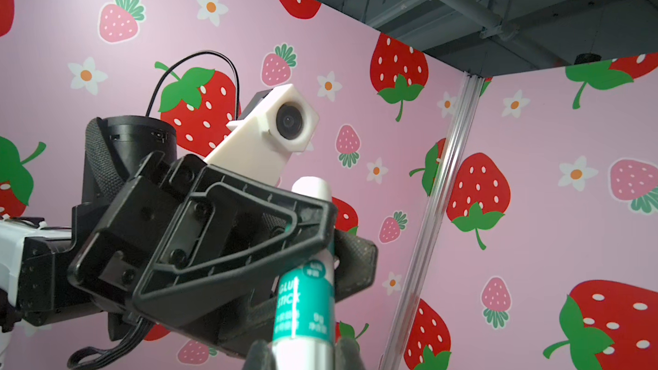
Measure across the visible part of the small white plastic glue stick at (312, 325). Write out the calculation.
Physical span: about 1.8 cm
Edges: (274, 325), (334, 325)
Apparent span = 334 - 274 = 60 px
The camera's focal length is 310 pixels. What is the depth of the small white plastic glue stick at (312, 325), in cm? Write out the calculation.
Distance from the camera = focal length * physical span / apparent span = 310 * 1.8 / 60 = 9.3 cm
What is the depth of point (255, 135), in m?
0.186
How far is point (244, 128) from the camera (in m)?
0.184
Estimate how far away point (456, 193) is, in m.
0.791
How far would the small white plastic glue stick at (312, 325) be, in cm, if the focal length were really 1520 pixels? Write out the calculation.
Distance from the camera = focal length * physical span / apparent span = 1520 * 1.8 / 60 = 45.6 cm
